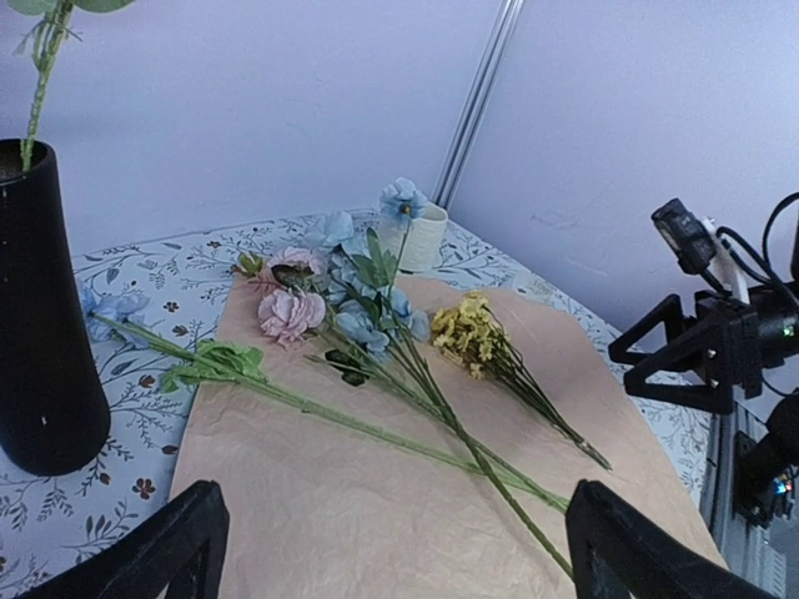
Query: Which wording, farther from or closer to, turns 'the black vase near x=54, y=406 is ___ the lens than the pale blue bloom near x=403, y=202' into a correct statement?
Result: closer to
Query: During a left-to-right gripper sweep in the camera's view, is the black vase reached before or after the gripper's present spot?
Result: before
Query: After rotating the image 180 degrees, is the black vase on the left or right of the pale blue bloom?
Result: right
Query: Using a depth slice that isolates whichever of the black vase and the pale blue bloom is nearer, would the slice contain the pale blue bloom?
Result: no
